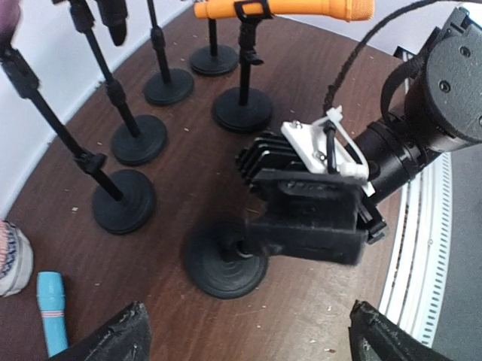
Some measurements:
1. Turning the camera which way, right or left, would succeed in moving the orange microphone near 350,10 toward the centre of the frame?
right
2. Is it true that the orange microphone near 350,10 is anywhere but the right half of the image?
no
